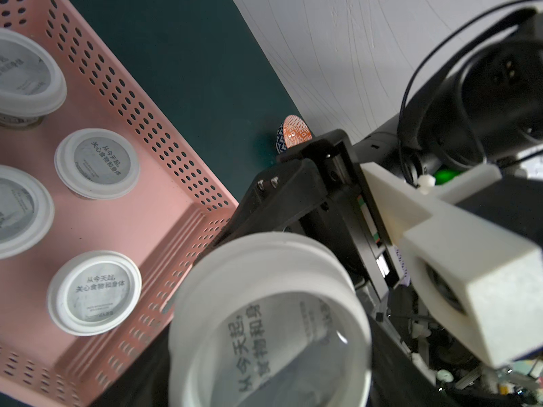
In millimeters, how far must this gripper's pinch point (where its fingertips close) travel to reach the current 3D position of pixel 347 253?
61

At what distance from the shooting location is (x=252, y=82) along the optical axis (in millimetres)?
536

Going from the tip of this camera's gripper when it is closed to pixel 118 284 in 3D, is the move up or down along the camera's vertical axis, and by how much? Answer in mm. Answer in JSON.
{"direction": "down", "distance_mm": 27}

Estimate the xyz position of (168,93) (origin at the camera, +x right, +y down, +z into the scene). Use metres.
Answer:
(-0.172, -0.174, 0.379)

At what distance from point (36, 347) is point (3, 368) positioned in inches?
2.42

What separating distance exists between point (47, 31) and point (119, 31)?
3.90 inches

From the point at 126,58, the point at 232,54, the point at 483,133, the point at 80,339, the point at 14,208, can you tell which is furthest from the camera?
the point at 232,54

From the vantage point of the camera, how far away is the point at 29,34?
10.24 inches

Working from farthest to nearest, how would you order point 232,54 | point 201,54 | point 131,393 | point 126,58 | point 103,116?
point 232,54 → point 201,54 → point 126,58 → point 103,116 → point 131,393

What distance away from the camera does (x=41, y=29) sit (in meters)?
0.260

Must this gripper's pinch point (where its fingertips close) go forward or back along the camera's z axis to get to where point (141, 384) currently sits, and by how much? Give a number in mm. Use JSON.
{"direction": "back", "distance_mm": 33}

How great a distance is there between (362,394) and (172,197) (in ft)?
1.111

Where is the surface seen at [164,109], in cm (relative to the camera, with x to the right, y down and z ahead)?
(-17.4, -14.4, 36.9)

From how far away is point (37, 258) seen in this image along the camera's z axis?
241 mm

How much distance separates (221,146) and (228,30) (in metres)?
0.271

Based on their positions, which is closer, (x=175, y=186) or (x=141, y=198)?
(x=141, y=198)

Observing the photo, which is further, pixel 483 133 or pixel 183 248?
pixel 183 248

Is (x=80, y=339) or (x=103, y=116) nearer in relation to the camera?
(x=80, y=339)

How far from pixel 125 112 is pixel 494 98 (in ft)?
1.201

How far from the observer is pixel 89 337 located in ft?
0.855

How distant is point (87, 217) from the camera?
276 mm

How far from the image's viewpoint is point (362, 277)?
0.446 ft

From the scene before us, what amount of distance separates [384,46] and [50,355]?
743mm

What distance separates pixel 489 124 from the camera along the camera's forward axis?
129 millimetres

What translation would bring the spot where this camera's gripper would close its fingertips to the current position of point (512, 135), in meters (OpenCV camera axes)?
(0.130, -0.082, 0.024)

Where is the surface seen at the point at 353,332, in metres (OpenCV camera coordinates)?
(0.026, 0.039, 0.075)

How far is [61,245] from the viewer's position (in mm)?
256
